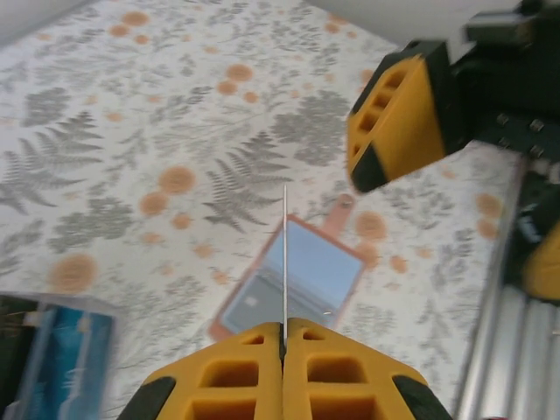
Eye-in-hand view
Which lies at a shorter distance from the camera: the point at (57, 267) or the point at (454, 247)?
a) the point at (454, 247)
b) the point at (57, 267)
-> b)
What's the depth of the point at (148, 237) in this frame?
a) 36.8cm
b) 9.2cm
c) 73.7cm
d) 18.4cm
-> a)
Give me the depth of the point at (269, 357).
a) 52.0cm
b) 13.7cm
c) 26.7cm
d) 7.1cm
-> d)
